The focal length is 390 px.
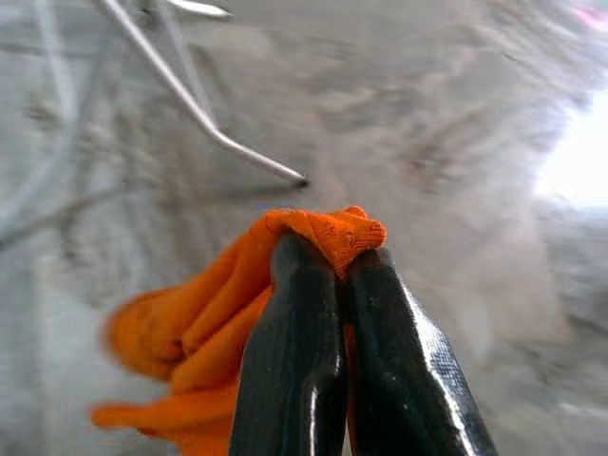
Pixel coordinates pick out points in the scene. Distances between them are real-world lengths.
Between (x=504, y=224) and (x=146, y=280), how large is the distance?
2.689 feet

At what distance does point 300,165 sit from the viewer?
86.3cm

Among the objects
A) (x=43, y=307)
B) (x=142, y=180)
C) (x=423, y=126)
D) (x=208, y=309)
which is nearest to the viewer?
(x=208, y=309)

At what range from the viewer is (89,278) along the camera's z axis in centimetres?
67.9

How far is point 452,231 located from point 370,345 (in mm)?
895

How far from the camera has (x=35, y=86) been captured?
0.82 metres

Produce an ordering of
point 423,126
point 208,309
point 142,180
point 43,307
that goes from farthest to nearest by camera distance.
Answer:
point 423,126 > point 142,180 > point 43,307 > point 208,309

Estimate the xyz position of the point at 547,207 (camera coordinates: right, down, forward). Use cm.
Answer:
(63.0, -5.3, 100.2)

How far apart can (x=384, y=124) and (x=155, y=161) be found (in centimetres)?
55.3

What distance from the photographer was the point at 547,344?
84.6 cm

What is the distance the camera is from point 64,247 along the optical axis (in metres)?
0.69

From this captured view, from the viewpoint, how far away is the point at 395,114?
1.00 meters

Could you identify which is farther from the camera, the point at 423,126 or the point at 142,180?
the point at 423,126

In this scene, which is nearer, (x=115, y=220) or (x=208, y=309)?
(x=208, y=309)

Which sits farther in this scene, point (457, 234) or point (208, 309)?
point (457, 234)

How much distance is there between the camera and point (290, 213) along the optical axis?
92mm

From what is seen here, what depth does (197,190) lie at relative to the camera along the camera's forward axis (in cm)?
81.1

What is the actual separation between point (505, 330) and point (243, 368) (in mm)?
913

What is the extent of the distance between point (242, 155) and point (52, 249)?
383mm

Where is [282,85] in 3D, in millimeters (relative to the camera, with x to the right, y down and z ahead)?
(-59, -351, 944)

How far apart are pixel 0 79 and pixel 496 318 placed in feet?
3.87

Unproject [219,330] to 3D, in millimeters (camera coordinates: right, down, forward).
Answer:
(-26, 31, 116)

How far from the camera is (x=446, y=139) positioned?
39.81 inches
